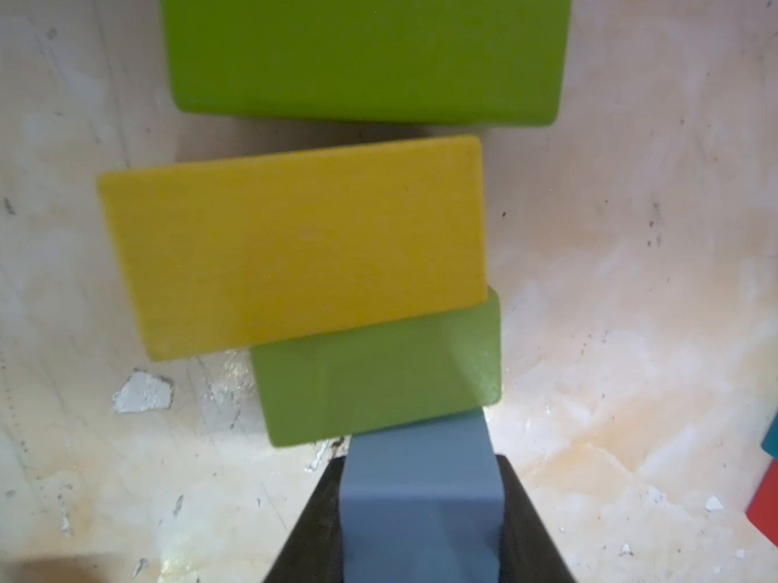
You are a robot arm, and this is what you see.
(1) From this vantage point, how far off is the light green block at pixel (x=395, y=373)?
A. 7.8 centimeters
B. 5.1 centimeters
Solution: A
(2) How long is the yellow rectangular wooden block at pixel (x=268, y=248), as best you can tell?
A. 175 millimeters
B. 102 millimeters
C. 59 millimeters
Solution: C
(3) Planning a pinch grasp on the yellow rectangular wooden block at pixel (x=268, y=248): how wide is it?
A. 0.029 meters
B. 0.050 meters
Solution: A
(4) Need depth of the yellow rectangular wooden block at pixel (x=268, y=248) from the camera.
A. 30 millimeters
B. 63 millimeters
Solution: B
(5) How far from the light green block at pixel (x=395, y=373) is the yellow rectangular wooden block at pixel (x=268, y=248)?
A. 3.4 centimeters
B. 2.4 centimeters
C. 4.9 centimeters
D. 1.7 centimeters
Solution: A
